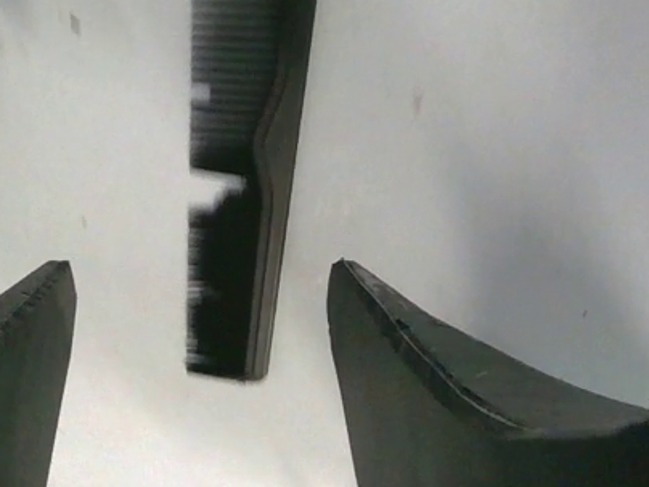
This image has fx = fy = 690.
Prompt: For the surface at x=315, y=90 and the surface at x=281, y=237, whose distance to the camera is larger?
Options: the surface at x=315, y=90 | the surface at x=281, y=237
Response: the surface at x=281, y=237

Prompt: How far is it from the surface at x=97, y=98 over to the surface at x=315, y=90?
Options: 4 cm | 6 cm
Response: 6 cm

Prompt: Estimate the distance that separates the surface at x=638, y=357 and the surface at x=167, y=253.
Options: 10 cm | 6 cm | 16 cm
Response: 16 cm

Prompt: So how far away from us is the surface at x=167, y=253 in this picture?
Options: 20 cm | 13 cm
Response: 20 cm

